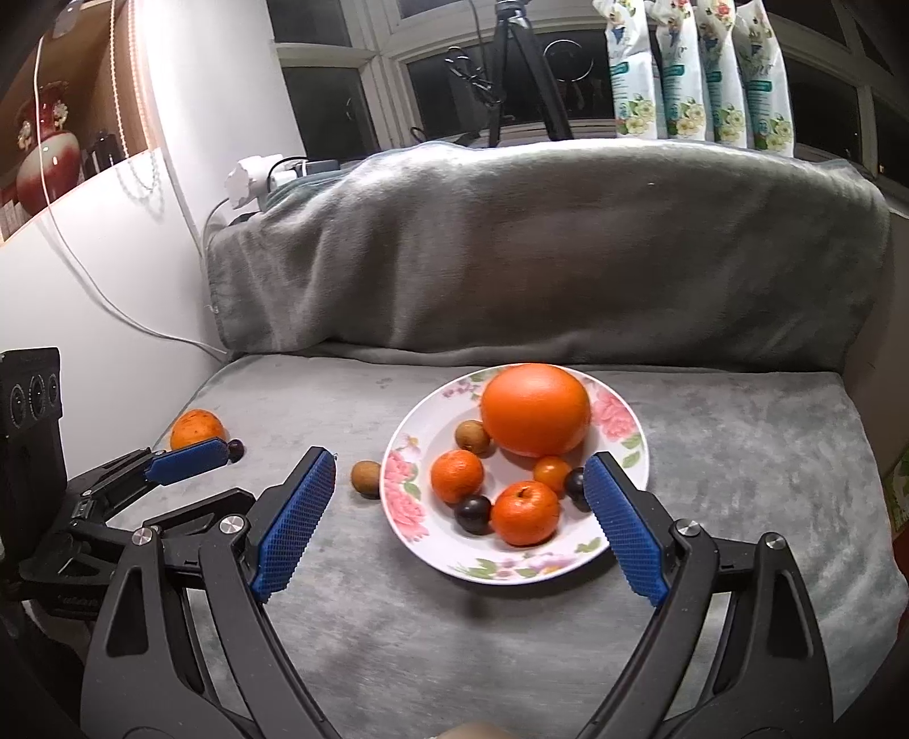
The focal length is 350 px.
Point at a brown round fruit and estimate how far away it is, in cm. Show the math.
Location: (473, 436)
Endpoints: (455, 429), (491, 443)
Size in pixels = √((491 - 455)² + (443 - 429)²) = 39 px
Actual size ≈ 2.8 cm
Distance = focal length · actual size / size in pixels = 350 · 2.8 / 39 = 25.1 cm
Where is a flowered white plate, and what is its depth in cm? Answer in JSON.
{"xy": [631, 449], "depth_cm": 20.4}
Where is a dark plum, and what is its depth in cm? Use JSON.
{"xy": [236, 448], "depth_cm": 31.3}
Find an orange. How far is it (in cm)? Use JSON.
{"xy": [195, 428], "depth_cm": 30.2}
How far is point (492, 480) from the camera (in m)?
0.240
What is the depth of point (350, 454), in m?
0.291
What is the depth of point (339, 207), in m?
0.305
